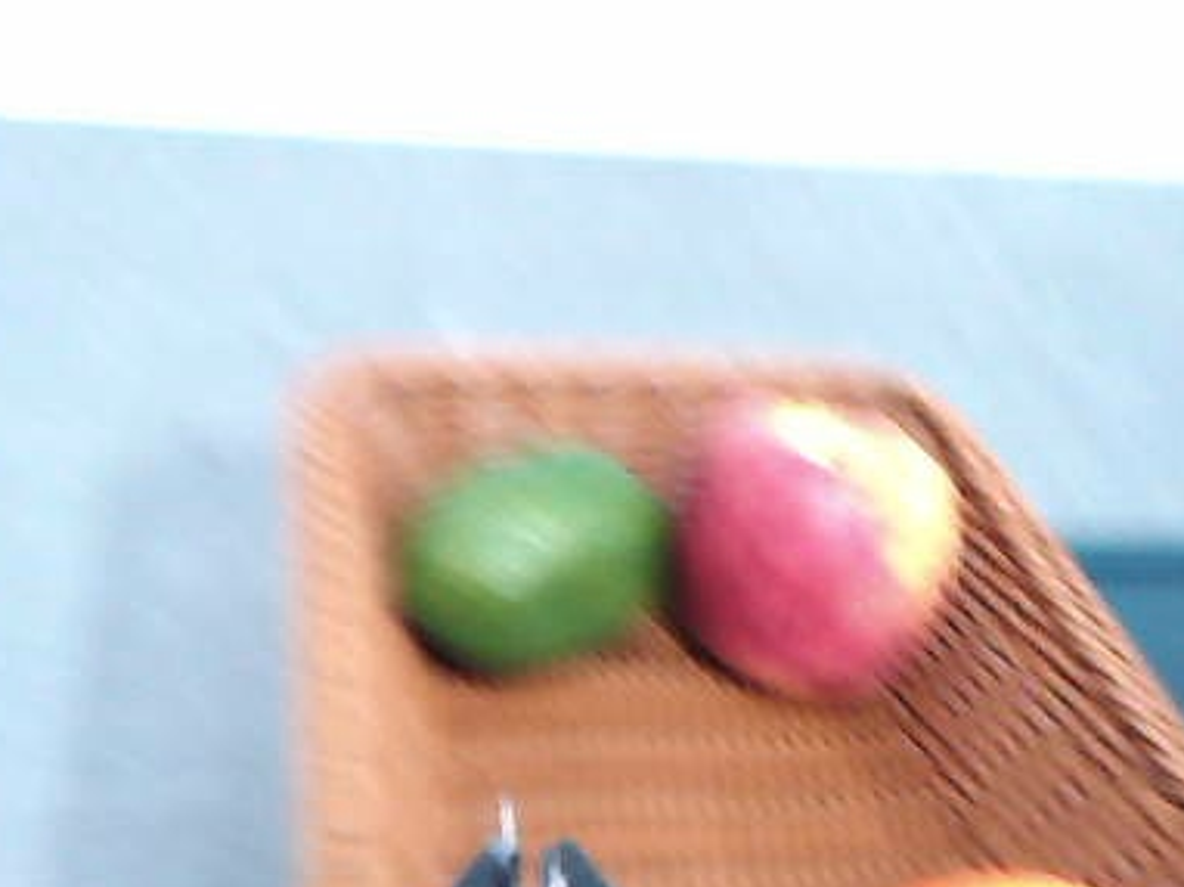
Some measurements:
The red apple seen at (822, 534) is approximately 6.9 cm in width.
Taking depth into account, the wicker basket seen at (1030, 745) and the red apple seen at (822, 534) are 7.2 cm apart.
